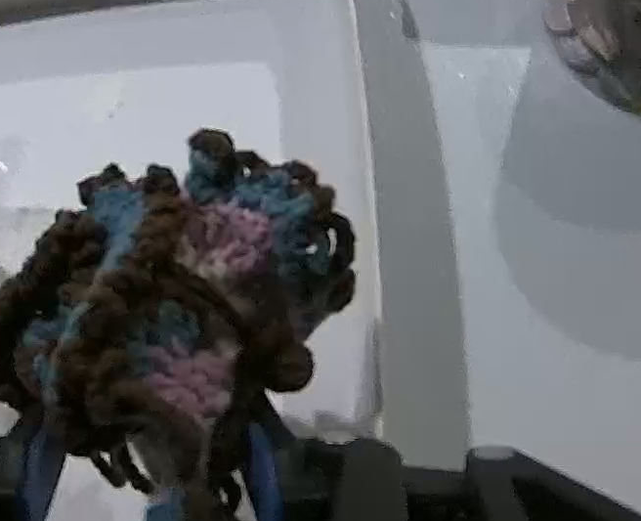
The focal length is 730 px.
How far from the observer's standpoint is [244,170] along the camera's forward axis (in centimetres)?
12.6

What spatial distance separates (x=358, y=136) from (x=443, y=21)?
0.097 m

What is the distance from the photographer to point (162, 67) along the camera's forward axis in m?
0.290

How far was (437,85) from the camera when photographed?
0.281 metres

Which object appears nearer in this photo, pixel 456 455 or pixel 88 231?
pixel 88 231

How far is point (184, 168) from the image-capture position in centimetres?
26.7

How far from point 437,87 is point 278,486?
8.48 inches

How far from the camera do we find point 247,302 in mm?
111

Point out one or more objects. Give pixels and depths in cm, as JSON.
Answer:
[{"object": "white desk", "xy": [630, 331], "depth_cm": 23.0}]

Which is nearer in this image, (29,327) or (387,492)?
(387,492)

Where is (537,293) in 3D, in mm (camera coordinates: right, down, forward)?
(74, 11, 238)

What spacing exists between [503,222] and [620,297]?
50 mm

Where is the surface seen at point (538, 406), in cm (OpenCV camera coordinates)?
(7.0, 4.5, 22.1)

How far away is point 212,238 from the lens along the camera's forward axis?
11.3cm

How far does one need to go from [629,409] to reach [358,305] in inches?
3.82

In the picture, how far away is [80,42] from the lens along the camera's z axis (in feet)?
0.989

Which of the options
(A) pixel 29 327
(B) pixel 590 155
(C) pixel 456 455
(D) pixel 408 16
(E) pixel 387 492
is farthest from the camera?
(D) pixel 408 16

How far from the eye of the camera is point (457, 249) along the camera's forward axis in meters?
0.247
